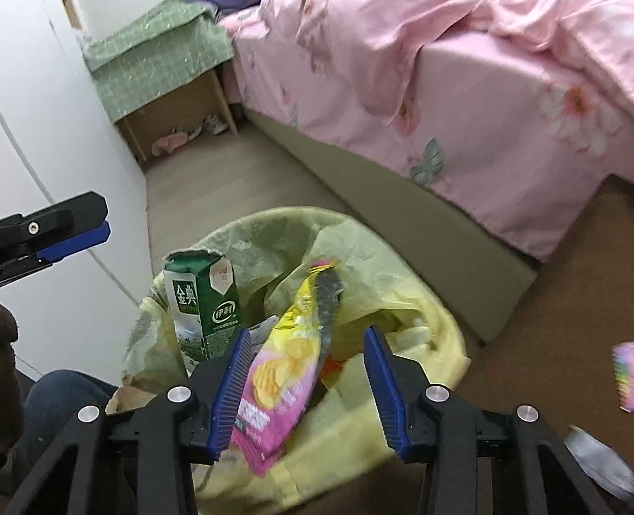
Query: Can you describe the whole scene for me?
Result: A gripper with black and blue jaws is held over a trash bin with a pale yellow liner, which has a snack bag and a green and white carton in it. Beside the bin is a bed with a pink floral cover. Farther back, some shoes sit under a small table covered with a green cloth.
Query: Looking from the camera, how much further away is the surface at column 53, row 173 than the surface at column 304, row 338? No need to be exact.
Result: 33 cm
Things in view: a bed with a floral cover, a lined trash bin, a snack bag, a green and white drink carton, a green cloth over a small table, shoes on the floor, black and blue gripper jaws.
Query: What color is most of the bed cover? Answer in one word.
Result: Pink
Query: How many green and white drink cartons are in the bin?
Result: There is one green and white carton in the bin.
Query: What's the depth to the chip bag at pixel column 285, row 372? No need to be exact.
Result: 17 cm
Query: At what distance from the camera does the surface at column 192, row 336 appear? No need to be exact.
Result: 22 cm
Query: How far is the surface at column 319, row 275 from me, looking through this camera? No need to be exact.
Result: 19 cm
